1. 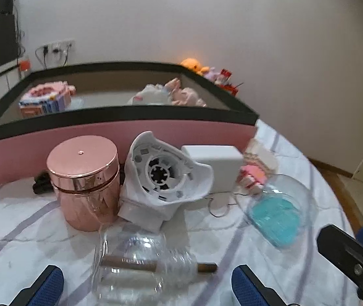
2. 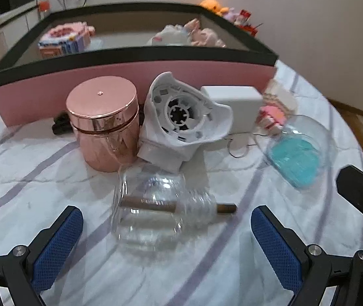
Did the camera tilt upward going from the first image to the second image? no
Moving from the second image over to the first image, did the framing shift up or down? up
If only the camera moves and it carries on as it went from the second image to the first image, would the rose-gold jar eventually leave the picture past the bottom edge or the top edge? the bottom edge
